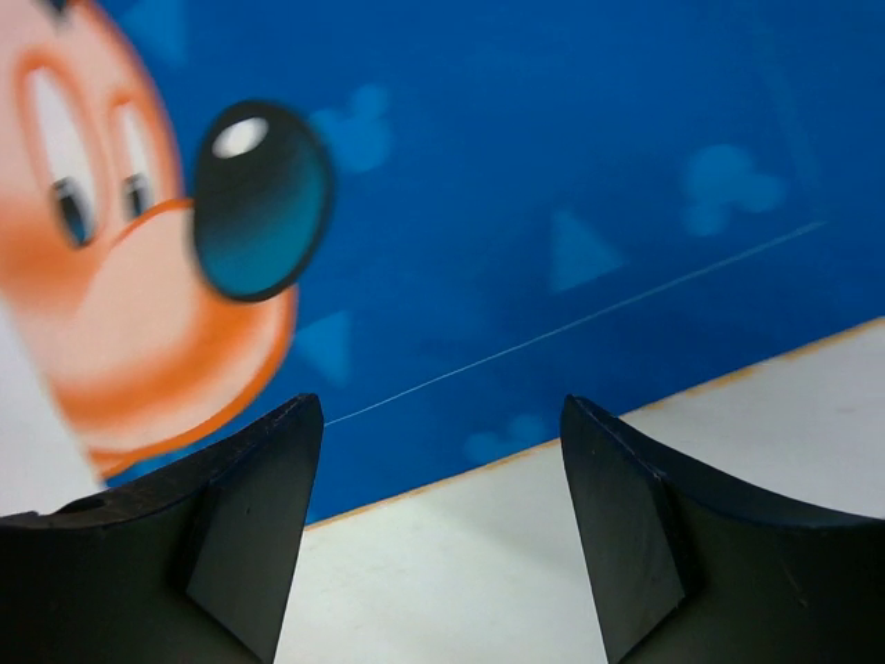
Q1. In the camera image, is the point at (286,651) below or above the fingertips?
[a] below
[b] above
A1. a

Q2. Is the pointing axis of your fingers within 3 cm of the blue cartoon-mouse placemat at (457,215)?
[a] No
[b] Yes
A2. b

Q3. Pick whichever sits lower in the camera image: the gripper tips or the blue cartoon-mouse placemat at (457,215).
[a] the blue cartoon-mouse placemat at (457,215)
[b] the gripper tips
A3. b

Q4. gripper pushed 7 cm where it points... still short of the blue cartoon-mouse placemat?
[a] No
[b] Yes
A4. b

